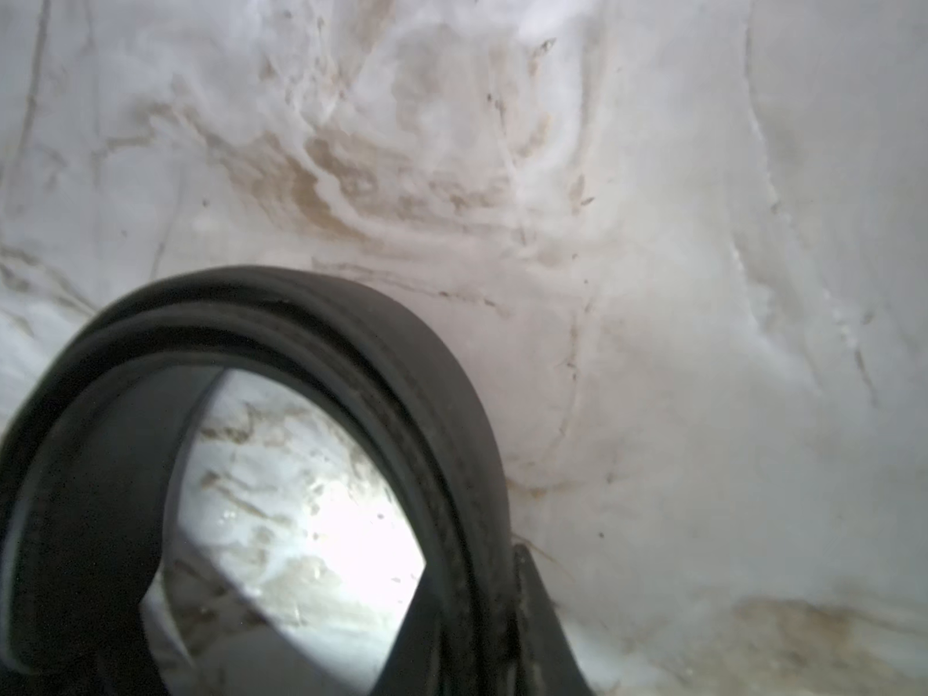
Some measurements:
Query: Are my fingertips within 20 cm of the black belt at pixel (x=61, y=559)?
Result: yes
